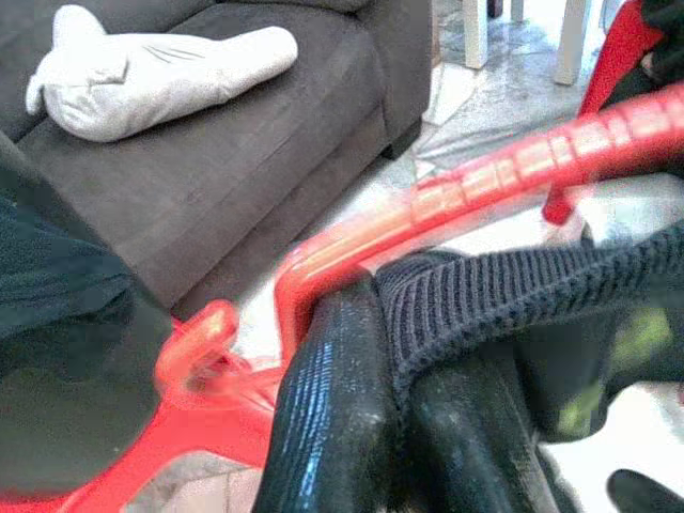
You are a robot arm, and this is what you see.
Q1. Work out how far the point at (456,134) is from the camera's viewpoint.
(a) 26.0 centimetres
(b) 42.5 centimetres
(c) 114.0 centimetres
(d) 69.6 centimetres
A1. c

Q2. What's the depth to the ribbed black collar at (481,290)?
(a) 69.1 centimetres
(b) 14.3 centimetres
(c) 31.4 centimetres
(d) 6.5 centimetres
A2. d

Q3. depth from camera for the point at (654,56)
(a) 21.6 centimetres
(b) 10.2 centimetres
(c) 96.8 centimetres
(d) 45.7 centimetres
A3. d

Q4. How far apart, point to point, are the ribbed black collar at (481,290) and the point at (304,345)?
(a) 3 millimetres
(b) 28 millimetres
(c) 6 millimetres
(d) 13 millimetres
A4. b

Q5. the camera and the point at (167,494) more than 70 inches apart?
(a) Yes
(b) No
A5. b

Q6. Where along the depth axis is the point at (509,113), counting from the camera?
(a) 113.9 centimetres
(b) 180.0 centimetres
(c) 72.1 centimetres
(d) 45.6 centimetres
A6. a

